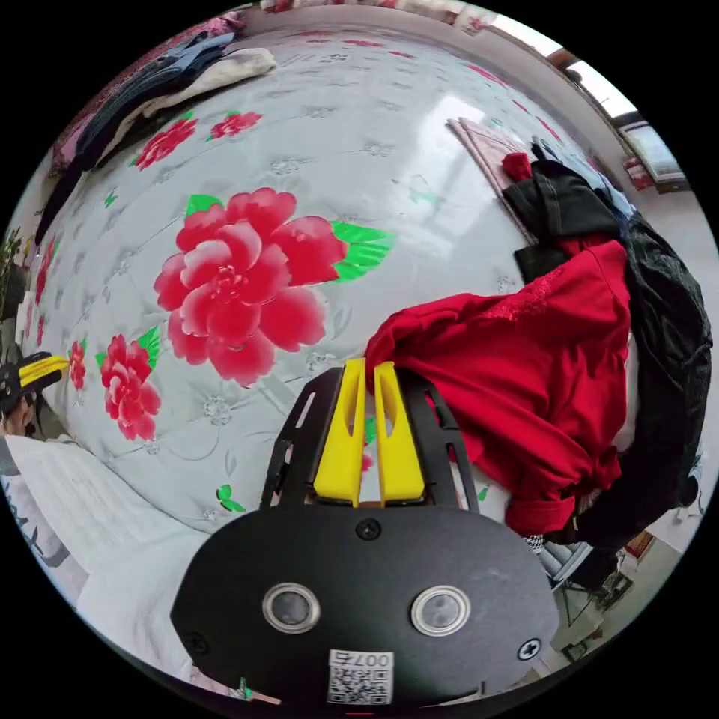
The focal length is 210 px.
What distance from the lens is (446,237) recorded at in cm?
20.7

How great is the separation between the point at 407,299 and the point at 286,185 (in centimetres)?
18.7

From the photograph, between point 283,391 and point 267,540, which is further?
point 283,391

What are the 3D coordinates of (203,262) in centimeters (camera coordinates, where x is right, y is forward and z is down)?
(-16.4, 16.7, -10.9)

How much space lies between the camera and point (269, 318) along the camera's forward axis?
186 mm

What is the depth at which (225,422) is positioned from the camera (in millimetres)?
186

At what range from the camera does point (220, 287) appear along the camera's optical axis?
17.4 cm

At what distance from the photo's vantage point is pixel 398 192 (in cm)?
19.3

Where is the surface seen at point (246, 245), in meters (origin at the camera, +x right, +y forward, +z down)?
(-0.116, 0.174, -0.124)

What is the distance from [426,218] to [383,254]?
0.077m

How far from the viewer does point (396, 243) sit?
198 mm

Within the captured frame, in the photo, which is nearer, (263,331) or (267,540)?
(267,540)

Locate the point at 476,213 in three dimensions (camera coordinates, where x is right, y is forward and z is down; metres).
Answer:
(0.154, 0.211, -0.205)

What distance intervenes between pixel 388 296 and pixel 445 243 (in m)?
0.101

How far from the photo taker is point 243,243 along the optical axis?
17.3 centimetres

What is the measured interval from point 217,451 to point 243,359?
10.8 centimetres

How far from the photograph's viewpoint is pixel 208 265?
0.553 ft

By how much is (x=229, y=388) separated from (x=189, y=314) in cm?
8.9

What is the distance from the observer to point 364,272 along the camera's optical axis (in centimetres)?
19.6

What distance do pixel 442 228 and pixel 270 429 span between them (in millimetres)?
292
